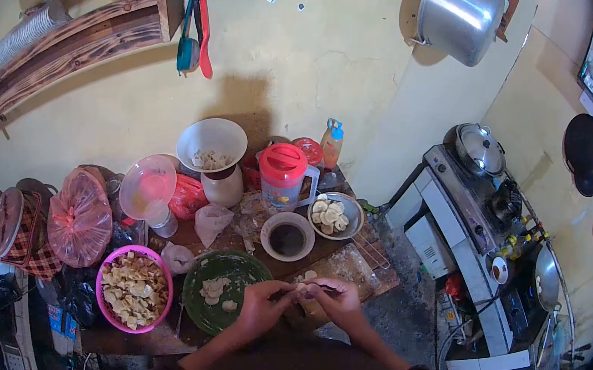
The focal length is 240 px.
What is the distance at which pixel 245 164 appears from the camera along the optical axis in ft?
2.738

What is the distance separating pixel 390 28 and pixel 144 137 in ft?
2.733

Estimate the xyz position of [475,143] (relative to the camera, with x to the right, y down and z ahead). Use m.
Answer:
(1.058, -0.225, 1.066)

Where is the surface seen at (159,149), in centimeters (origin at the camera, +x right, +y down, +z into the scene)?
(-43.1, -10.9, 64.1)

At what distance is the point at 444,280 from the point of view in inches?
54.18

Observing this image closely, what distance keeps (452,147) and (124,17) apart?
164.9 centimetres

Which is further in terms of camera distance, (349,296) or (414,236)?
(414,236)

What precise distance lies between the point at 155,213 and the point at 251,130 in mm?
409

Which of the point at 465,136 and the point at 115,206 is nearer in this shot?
the point at 115,206

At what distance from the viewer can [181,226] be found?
0.720 metres

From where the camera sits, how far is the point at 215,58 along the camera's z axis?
0.494 meters

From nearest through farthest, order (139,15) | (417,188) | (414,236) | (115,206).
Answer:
(139,15) < (115,206) < (417,188) < (414,236)

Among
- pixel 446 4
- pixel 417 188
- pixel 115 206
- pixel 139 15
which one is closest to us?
pixel 139 15

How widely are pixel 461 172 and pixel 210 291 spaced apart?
4.492 ft

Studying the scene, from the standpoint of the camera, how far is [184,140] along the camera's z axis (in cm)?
57.8

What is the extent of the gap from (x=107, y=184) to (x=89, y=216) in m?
0.190

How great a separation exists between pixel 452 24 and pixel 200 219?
2.913ft

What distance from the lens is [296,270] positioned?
711mm

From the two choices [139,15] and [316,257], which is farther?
[316,257]

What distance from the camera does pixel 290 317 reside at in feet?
1.911

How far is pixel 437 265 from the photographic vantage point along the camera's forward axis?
1452 mm

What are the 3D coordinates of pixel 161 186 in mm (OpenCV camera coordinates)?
(-426, 10, 651)

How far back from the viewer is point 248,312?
337mm
